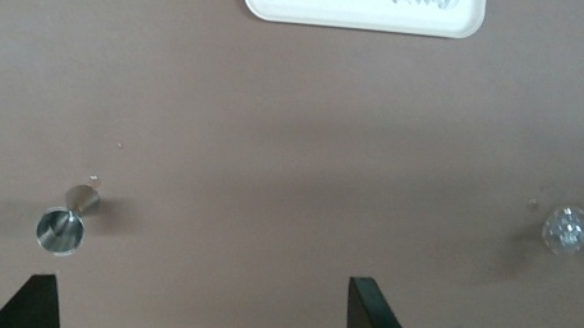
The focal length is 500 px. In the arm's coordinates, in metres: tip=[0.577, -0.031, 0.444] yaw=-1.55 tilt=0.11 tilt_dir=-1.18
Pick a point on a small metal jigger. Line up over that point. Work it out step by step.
Small metal jigger: at (60, 230)
Spot straight below the gripper: (187, 154)
Gap right in the image ≈ -0.131 m
Gap up in the image ≈ -0.061 m
Image right, in the arm's axes = (cos(yaw), sin(yaw)) = (cos(-1.55), sin(-1.55)) = (0.021, -1.000)
Image up, in the arm's axes = (-sin(yaw), cos(yaw)) = (1.000, 0.021)
Move = gap right · image right + gap up · image up = -0.131 · (0.021, -1.000) + (-0.061) · (1.000, 0.021) = (-0.064, 0.130) m
Goal = tip + move = (0.577, -0.031) + (-0.064, 0.130) = (0.513, 0.099) m
Length of the move = √((-0.064)² + 0.130²) = 0.145 m
Already lined up (within 0.02 m)? 0.145 ≥ 0.02, so no
